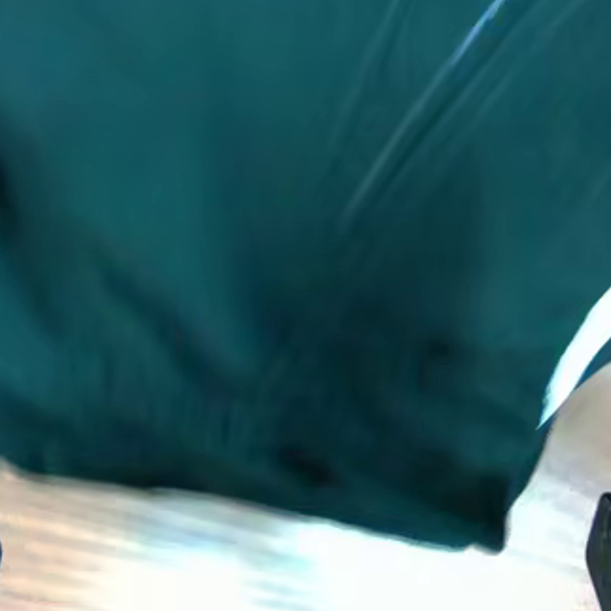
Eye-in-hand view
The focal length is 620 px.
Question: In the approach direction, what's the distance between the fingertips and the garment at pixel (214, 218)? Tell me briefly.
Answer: 10.3 centimetres forward.

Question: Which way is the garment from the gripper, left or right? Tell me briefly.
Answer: Left.

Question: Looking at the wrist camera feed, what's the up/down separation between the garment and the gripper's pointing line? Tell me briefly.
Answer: Looks like 1.6 centimetres up.

